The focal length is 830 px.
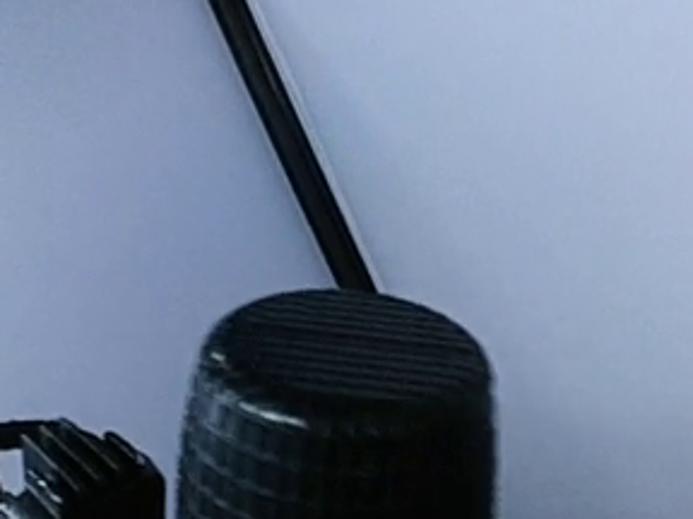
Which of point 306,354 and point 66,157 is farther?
point 66,157

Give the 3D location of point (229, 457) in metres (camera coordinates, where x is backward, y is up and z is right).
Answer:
(-0.092, -0.022, -0.014)

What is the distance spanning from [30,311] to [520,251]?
47.7cm

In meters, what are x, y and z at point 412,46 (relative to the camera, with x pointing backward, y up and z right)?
(-0.749, 0.198, 0.058)

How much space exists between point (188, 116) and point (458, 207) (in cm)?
31.9

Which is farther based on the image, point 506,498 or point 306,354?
point 506,498

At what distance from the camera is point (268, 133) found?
94.3cm

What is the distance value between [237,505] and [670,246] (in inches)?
22.96

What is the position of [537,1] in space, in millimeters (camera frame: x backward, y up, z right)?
(-617, 206, 145)

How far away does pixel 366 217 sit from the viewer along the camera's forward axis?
918 mm

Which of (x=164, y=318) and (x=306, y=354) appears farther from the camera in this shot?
(x=164, y=318)

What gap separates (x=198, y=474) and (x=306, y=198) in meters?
0.85

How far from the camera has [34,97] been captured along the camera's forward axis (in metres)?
0.80

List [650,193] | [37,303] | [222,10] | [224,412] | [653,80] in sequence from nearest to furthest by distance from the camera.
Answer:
[224,412] → [653,80] → [650,193] → [37,303] → [222,10]

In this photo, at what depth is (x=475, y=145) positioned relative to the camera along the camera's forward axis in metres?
0.74

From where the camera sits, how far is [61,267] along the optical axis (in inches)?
31.46

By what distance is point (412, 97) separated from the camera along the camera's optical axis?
77.7 centimetres

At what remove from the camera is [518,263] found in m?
0.76

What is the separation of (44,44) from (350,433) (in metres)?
0.83

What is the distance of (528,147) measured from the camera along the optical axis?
0.69m

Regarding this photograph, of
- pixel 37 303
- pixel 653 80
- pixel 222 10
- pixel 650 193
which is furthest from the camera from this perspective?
pixel 222 10

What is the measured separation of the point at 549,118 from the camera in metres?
0.66

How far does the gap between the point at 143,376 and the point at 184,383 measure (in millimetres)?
46
